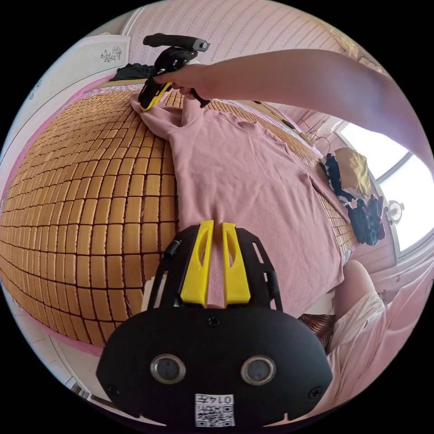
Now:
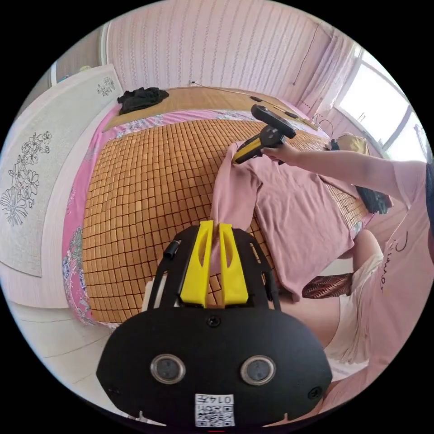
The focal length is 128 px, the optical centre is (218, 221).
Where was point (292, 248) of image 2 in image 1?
hidden
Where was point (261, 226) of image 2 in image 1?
[181, 214]
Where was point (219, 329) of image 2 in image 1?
on the gripper
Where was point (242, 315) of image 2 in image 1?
on the gripper
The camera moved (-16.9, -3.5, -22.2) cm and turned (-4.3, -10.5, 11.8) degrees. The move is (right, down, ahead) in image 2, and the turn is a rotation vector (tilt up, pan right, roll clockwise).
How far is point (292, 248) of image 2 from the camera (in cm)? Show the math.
In image 1: hidden, so can't triangulate
Depth by eye ≈ 40.4 cm
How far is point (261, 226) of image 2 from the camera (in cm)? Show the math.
In image 1: (181, 214)
Lens distortion: small
With the camera's turn undone = (181, 214) rotated by (4.3, 10.5, -11.8) degrees = (204, 210)
Shift in x = 204 - 261 = -57 px
Pixels from centre = 204 - 218 = -14 px
Depth = (focal length × move right - pixels from centre × move ahead) / shift = (128 × (-16.9) - (-14) × (-22.2)) / (-57) = (-2163.2 - 310.8) / (-57) = -2474 / (-57) = 43.4 cm
